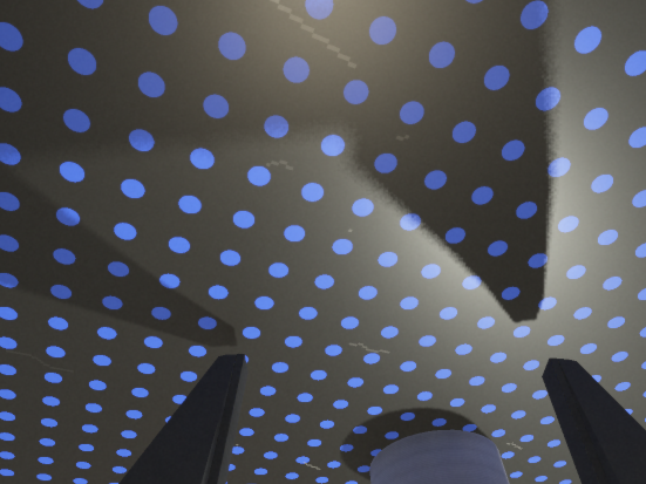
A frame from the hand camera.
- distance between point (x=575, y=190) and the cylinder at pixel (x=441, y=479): 9.4cm
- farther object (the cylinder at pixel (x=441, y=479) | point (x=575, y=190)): the cylinder at pixel (x=441, y=479)
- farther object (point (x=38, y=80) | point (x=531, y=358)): point (x=531, y=358)
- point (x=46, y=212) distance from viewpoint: 10.2cm
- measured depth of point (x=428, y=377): 14.1cm
